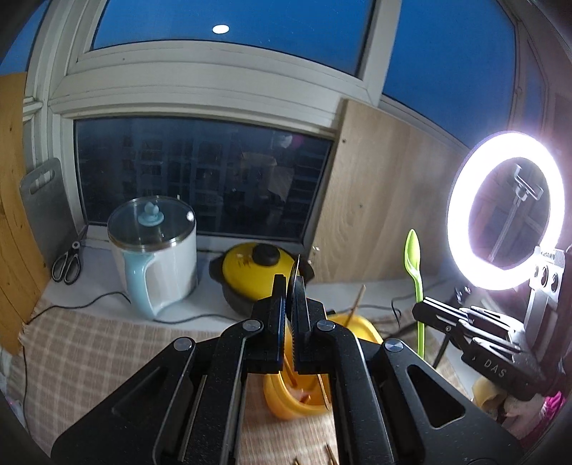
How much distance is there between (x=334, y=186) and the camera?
1.375 feet

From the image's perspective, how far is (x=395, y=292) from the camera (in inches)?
21.60

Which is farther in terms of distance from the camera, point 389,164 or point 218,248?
point 218,248

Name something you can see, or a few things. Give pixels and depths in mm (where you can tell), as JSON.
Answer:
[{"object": "grey cutting board", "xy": [47, 207]}, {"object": "yellow lidded pot", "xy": [257, 272], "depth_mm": 363}, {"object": "white-and-blue kettle", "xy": [157, 258], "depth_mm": 283}, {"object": "checked cloth", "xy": [89, 351]}, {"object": "bright ring light", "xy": [508, 211]}, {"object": "green spoon", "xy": [413, 258]}]

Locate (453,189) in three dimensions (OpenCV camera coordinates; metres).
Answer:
(0.234, -0.052, 0.241)

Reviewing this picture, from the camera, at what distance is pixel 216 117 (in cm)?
37.8

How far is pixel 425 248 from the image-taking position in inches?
22.72

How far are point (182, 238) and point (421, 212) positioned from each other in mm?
557

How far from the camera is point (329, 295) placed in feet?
1.612

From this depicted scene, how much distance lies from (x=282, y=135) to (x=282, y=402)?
0.459 metres

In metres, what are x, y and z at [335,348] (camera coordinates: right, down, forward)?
(0.017, 0.043, 0.067)

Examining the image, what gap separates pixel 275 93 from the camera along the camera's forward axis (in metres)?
0.338

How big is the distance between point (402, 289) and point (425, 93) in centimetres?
56.1

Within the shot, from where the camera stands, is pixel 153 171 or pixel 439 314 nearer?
pixel 439 314

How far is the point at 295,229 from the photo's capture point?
0.583 m

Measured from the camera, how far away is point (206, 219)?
1.680ft

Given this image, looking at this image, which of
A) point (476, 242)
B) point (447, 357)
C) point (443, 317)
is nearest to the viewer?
point (443, 317)

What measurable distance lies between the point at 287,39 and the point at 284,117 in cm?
16.6
